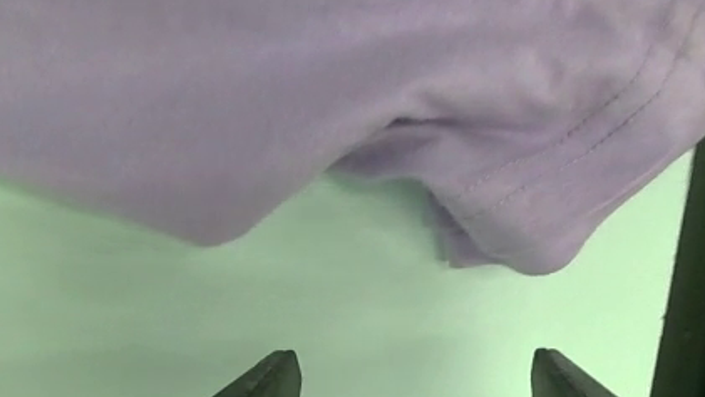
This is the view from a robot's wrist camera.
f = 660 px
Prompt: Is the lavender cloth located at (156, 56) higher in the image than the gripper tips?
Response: Yes.

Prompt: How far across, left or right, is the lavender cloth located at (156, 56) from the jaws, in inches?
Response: Something like 2.2 inches left.

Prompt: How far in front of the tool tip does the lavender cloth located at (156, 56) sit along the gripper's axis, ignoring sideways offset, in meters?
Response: Looks like 0.052 meters.

